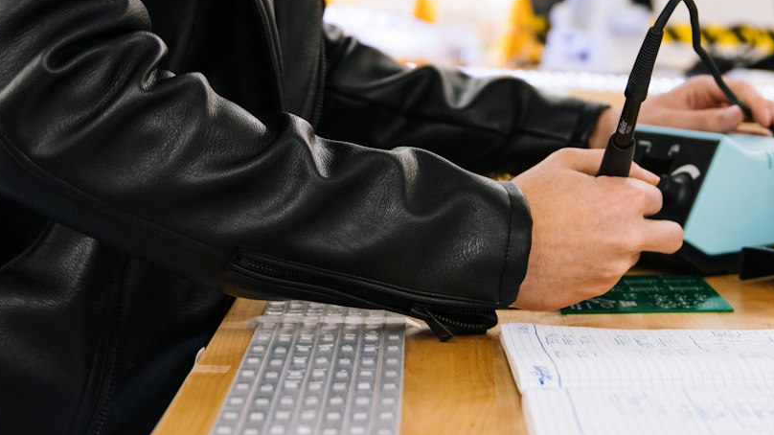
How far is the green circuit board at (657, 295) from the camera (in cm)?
112.4
